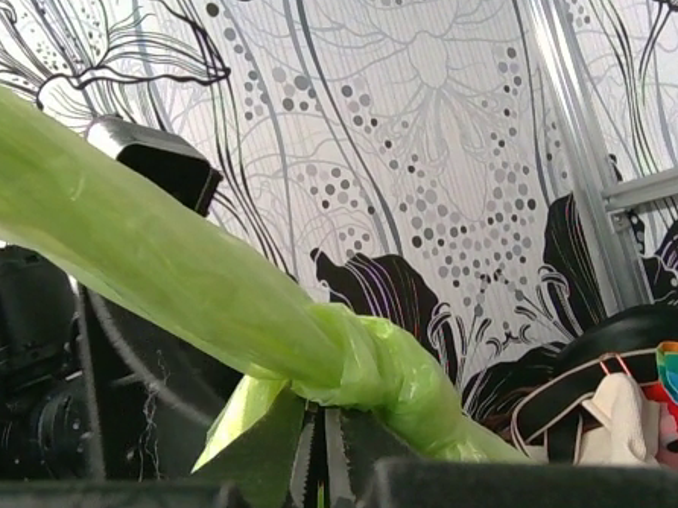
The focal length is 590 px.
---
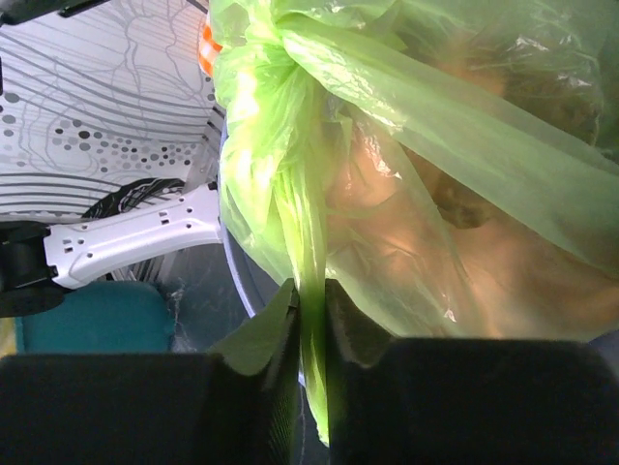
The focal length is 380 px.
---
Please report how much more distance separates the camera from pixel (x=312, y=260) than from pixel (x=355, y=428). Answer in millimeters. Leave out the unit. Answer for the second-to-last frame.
626

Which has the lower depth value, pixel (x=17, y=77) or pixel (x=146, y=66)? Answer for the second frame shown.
pixel (x=17, y=77)

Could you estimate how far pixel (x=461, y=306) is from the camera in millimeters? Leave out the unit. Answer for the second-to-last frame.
783

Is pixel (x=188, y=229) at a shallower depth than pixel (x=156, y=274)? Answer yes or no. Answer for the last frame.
Yes

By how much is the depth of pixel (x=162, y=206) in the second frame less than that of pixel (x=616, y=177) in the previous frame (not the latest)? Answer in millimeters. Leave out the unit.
428

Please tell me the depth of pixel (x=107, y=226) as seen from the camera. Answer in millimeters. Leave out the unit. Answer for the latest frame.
370

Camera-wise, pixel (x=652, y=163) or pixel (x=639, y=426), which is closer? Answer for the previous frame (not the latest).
pixel (x=639, y=426)

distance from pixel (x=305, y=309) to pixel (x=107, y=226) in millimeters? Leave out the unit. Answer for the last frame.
319

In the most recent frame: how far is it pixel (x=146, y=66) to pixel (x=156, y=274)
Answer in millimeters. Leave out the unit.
467

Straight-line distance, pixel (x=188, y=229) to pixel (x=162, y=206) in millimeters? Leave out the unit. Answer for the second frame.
36

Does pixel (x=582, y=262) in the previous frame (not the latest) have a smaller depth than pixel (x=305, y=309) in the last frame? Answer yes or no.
No

